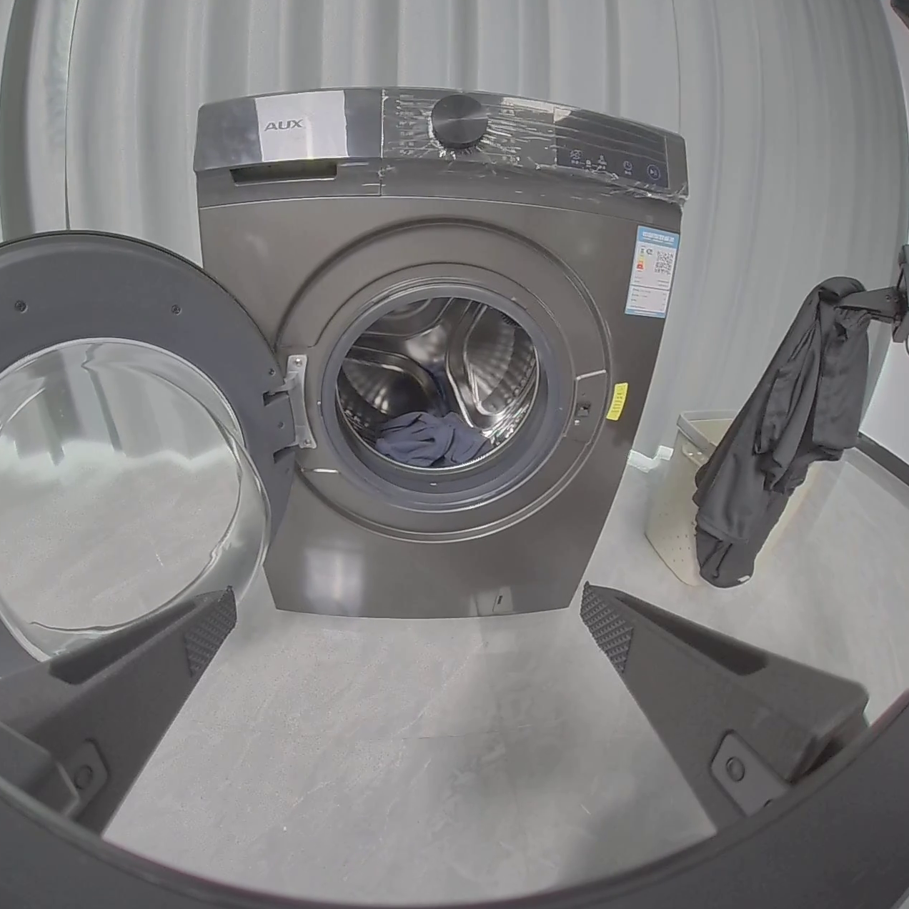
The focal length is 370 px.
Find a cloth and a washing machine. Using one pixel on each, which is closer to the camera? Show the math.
Cloth: at (422, 439), depth ≈ 63.6 cm
Washing machine: at (384, 401), depth ≈ 80.1 cm
Comparison: 63.6 < 80.1
Closer to the camera: cloth
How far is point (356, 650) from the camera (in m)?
0.61
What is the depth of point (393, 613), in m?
0.65
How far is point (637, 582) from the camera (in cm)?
72.9
